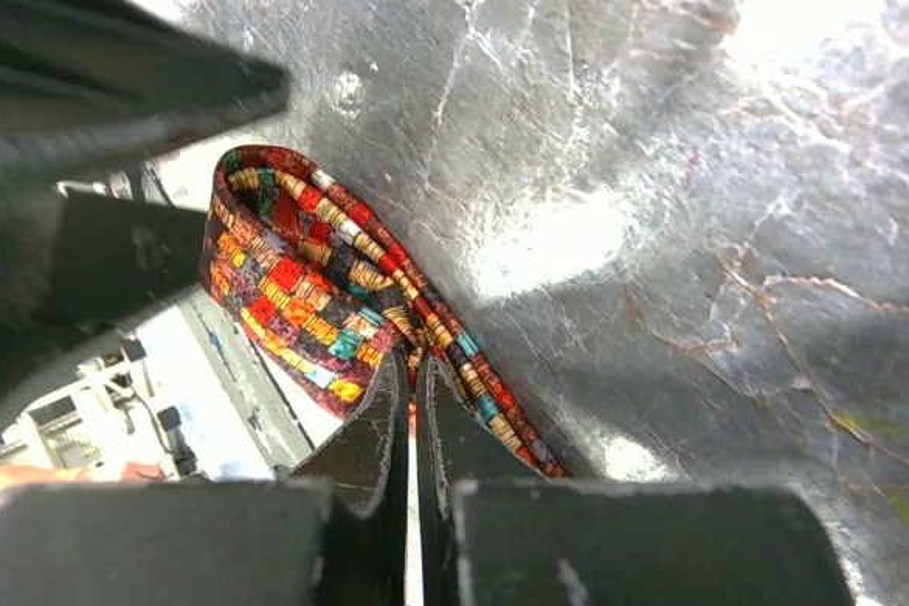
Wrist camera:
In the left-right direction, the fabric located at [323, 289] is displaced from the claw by 2 cm to the left.
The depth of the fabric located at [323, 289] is 14 cm.
